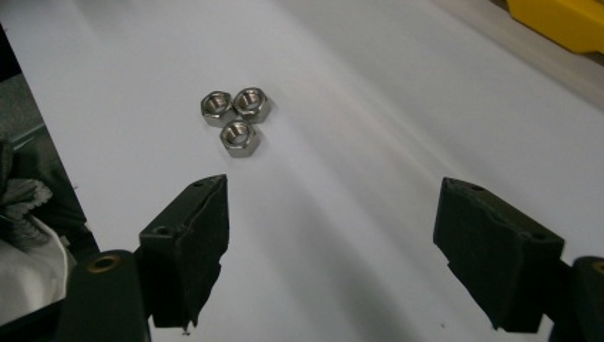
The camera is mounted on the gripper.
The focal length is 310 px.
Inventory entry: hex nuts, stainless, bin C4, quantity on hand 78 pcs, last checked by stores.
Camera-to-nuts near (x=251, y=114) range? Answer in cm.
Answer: From where the picture was taken, the nuts near (x=251, y=114) are about 19.9 centimeters away.
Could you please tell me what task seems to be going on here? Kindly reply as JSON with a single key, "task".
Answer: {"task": "picking up metal hex nuts with a gripper"}
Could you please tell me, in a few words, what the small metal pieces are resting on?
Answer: On a white surface.
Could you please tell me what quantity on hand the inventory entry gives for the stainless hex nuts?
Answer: The entry gives a quantity of 78 pcs.
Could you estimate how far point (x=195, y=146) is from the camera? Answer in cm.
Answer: The depth at point (x=195, y=146) is 20.3 centimeters.
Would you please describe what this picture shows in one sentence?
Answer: Three silver-coloured hex nuts sit close together on a white surface, with two black gripper fingers in the foreground and part of a yellow object at the top right.
